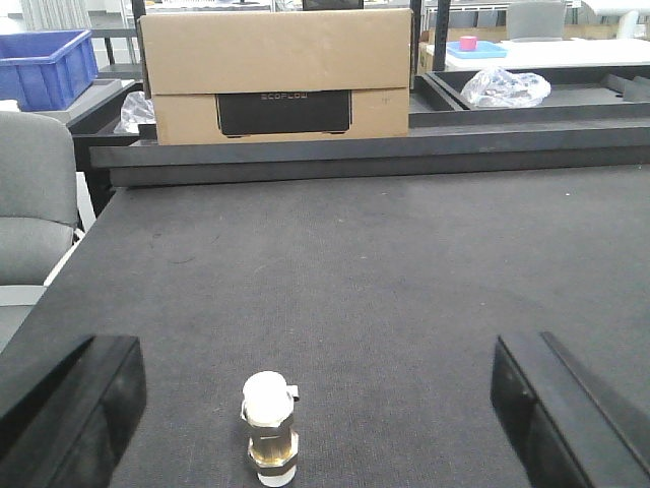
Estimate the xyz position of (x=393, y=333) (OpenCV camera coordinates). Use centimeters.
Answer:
(8.9, 12.7, 56.3)

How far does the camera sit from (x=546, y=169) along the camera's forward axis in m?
0.95

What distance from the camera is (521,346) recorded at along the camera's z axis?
97 mm

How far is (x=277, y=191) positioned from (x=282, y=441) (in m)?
0.56

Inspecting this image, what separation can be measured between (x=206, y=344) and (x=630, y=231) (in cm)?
62.9

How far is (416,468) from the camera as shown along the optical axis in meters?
0.42

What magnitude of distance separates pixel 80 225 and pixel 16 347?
0.77 meters

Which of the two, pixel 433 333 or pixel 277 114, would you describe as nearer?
pixel 433 333

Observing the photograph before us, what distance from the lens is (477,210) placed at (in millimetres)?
816

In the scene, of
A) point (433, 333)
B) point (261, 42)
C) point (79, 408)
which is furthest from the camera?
point (261, 42)

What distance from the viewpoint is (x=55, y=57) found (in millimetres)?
1333

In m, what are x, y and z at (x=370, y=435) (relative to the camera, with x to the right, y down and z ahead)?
(0.049, 0.191, 0.448)

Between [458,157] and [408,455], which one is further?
[458,157]

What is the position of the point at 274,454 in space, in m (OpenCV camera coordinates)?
(-0.031, 0.180, 0.388)

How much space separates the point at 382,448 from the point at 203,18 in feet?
2.31

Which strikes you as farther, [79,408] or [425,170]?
[425,170]

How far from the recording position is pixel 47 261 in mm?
1109

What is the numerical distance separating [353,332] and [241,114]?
48.1 centimetres

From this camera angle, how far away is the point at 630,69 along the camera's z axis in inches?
71.31

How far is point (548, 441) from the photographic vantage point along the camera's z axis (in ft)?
0.26

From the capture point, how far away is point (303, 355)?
1.762 ft

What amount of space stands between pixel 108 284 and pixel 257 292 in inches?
7.93

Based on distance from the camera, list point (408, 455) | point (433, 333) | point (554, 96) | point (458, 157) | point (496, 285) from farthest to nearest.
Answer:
1. point (554, 96)
2. point (458, 157)
3. point (496, 285)
4. point (433, 333)
5. point (408, 455)
